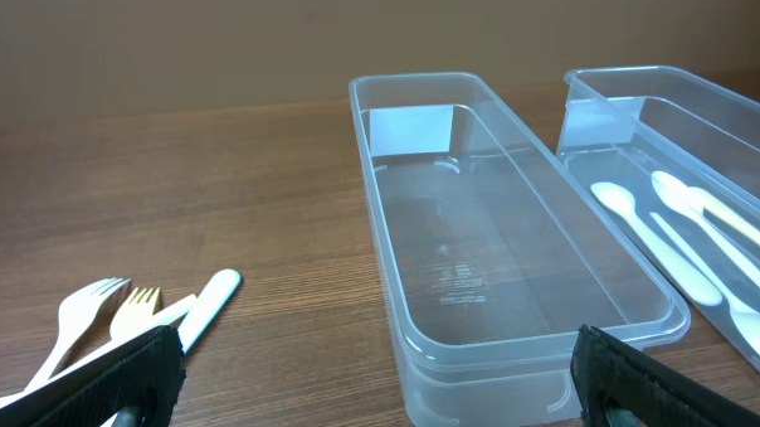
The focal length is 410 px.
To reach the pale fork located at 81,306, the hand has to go left.
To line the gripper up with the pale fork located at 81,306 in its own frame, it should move 210mm to the left and 121mm down.
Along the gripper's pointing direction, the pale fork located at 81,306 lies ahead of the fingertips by 153mm.
